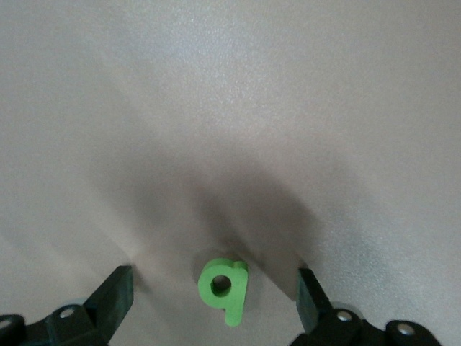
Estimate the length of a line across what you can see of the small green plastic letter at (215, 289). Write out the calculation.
Real size ≈ 2.4 cm
Endpoints: (198, 287), (245, 295)
Apparent size = sqrt((245 - 198)^2 + (295 - 287)^2) = 48 px
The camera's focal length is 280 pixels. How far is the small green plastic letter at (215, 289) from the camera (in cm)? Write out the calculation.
Depth = focal length * real size / apparent size = 280 * 2.4 / 48 = 14.0 cm
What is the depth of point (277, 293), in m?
0.15
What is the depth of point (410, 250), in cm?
14.0
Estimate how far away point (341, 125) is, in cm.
13.3
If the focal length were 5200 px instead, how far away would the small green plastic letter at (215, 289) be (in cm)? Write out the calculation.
Depth = focal length * real size / apparent size = 5200 * 2.4 / 48 = 260.0 cm
